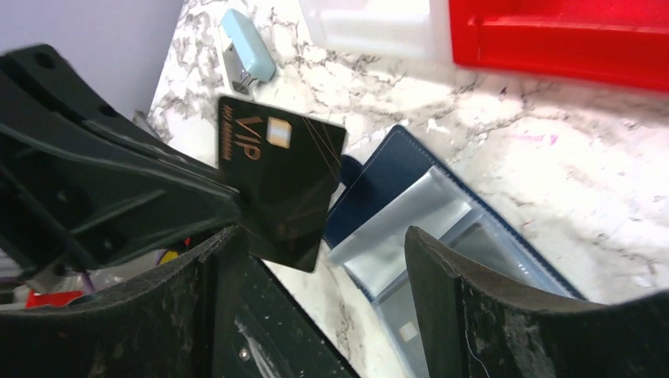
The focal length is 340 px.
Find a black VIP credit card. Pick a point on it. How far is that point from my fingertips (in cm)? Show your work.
Where the fingertips would meet: pixel (324, 234), depth ~ 14.9 cm
Black VIP credit card: pixel (279, 147), depth ~ 14.0 cm
Forward = object depth - fingertip depth = 14.0 - 14.9 = -0.9 cm
Right of the fingertips ~ -1.8 cm
Down from the fingertips ~ -3.7 cm
Total distance = sqrt(forward**2 + right**2 + down**2) = sqrt((-0.9)**2 + (-1.8)**2 + (-3.7)**2) = 4.2 cm
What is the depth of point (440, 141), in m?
0.22
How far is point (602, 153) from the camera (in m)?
0.16
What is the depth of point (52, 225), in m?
0.15
